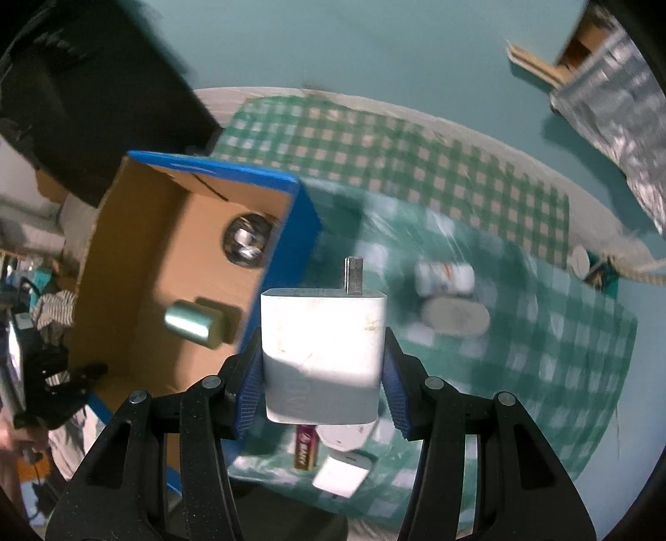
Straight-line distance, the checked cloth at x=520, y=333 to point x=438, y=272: 137 mm.
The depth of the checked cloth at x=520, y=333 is 218 mm.
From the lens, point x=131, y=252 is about 259 mm away.
